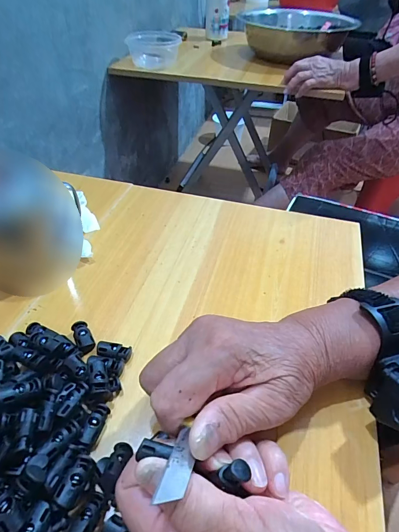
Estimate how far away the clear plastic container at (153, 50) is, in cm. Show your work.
Edge pixels: (125, 42), (181, 42)
True size ≈ 14.6 cm
Apparent size = 181 − 125 = 56 px
Focal length ≈ 340 px
Depth = focal length × true size / apparent size = 340 × 14.6 / 56 = 88.6 cm
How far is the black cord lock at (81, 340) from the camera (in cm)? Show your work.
Edge pixels: (76, 322), (89, 352)
True size ≈ 2.8 cm
Apparent size = √((89 − 76)² + (352 − 322)²) = 33 px
Depth = focal length × true size / apparent size = 340 × 2.8 / 33 = 28.8 cm
